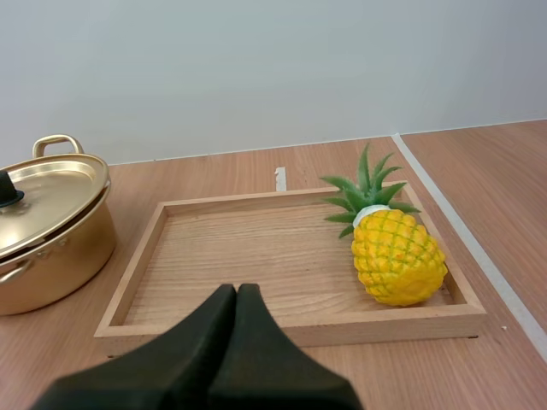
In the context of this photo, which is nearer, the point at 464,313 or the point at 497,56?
the point at 464,313

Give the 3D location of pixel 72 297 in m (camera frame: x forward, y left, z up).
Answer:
(0.289, 0.179, -0.079)

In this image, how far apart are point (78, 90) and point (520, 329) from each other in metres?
0.523

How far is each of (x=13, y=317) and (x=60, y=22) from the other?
321 millimetres

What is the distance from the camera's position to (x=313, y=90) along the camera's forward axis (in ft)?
1.406

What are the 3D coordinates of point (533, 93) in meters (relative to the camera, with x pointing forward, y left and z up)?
(0.434, -0.341, 0.152)

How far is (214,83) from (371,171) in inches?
8.92

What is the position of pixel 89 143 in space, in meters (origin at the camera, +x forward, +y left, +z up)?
(0.473, 0.268, 0.094)

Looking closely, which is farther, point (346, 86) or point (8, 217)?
point (346, 86)

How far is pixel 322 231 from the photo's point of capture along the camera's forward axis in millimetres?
311

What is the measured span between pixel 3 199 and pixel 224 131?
265mm

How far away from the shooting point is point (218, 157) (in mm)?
476

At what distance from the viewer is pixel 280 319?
0.237m

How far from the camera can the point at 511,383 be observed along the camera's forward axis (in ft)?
0.640

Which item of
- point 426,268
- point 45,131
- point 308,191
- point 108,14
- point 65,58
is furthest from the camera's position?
point 45,131

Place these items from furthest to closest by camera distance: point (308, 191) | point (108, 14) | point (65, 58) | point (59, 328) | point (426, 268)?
point (65, 58) > point (108, 14) > point (308, 191) > point (59, 328) > point (426, 268)

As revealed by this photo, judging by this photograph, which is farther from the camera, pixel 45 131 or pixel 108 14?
pixel 45 131

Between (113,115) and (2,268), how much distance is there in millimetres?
274

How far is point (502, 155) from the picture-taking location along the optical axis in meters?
0.394

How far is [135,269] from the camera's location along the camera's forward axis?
0.277 meters

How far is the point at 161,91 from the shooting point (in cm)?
42.7

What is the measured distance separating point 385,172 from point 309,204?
0.298 ft

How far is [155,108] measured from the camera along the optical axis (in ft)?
1.451
